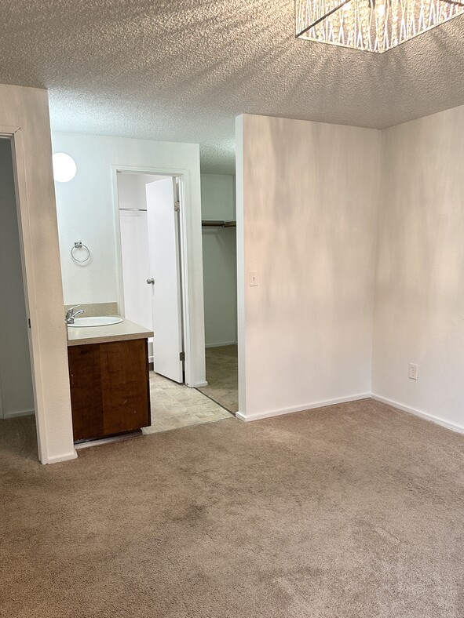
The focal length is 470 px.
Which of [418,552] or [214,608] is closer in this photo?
[214,608]

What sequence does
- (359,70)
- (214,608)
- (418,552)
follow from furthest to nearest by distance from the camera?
(359,70), (418,552), (214,608)

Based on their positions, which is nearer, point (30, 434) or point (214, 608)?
point (214, 608)

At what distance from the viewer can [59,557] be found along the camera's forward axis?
2.09 m

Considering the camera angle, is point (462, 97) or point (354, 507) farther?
point (462, 97)

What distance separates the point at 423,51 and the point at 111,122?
85.6 inches

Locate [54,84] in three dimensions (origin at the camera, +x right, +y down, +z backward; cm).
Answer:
(-100, -126, -269)

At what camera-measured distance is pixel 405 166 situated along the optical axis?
12.4ft

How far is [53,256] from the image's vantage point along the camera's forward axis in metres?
2.91

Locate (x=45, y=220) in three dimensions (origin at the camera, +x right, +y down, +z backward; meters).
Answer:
(-1.13, -0.53, -2.87)

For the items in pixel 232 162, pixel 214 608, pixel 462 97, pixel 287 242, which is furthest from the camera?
pixel 232 162

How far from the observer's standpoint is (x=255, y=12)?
1.94 metres

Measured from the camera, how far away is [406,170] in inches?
149

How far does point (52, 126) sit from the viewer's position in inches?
141

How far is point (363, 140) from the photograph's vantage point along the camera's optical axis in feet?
12.9

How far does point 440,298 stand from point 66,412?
2.78 metres

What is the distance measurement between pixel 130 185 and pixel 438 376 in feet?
13.2

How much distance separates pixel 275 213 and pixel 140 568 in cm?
255

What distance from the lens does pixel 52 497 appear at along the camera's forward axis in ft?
8.49

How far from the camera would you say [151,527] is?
7.56ft

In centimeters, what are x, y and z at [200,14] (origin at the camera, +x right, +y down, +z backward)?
(-13, -119, -194)

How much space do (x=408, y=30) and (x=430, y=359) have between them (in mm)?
2425

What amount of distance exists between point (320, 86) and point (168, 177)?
6.95 feet
